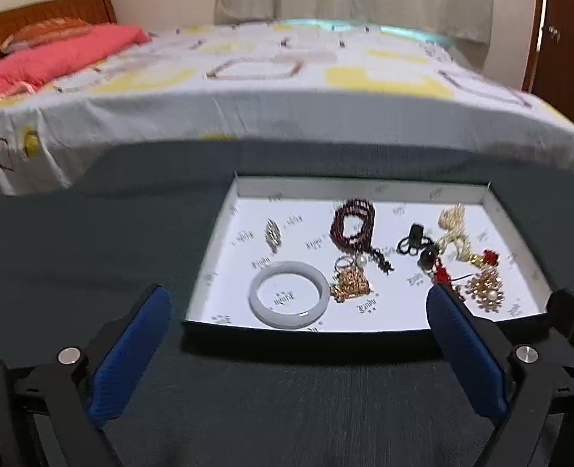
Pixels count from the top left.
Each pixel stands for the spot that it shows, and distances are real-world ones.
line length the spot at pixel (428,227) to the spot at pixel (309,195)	5.7 inches
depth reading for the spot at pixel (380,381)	8.6 inches
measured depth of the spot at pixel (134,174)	18.4 inches
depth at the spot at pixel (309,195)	15.2 inches
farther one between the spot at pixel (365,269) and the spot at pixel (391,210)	The spot at pixel (391,210)
